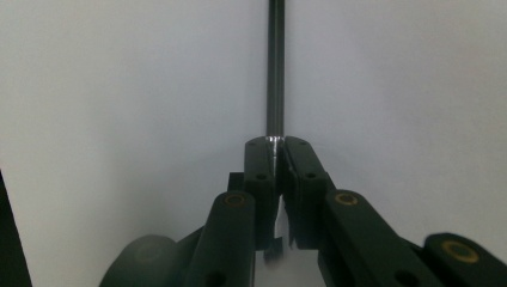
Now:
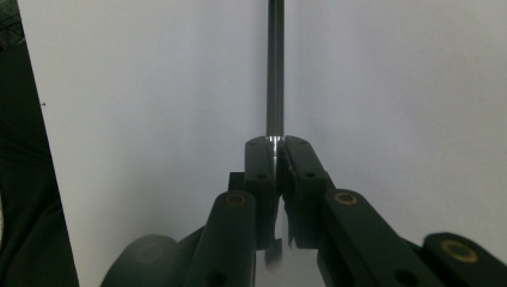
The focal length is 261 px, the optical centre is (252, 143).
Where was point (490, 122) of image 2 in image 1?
[485, 47]
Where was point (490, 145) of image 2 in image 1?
[484, 73]
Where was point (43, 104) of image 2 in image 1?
out of view
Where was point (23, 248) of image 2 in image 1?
out of view
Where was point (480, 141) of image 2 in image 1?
[472, 69]
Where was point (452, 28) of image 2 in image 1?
out of view
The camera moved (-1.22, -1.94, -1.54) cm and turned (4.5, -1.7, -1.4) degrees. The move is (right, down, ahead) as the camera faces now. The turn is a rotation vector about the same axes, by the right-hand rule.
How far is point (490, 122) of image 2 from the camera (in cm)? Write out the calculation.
In image 1: (485, 47)
Lens distortion: small
Corrected for the turn = (485, 47) rotated by (-4.5, 1.7, 1.4) degrees = (495, 73)
Shift in y = 73 - 122 = -49 px
Pixels from centre = 73 - 143 = -70 px
Depth = (focal length × move down - pixels from centre × move ahead) / shift = (261 × (-1.94) - (-70) × (-1.54)) / (-49) = (-506.34 - 107.8) / (-49) = -614.14 / (-49) = 12.5 cm
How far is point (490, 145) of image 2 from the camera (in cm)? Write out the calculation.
In image 1: (484, 73)
Lens distortion: small
Corrected for the turn = (484, 73) rotated by (-4.5, 1.7, 1.4) degrees = (495, 99)
Shift in y = 99 - 145 = -46 px
Pixels from centre = 99 - 143 = -44 px
Depth = (focal length × move down - pixels from centre × move ahead) / shift = (261 × (-1.94) - (-44) × (-1.54)) / (-46) = (-506.34 - 67.76) / (-46) = -574.1 / (-46) = 12.5 cm
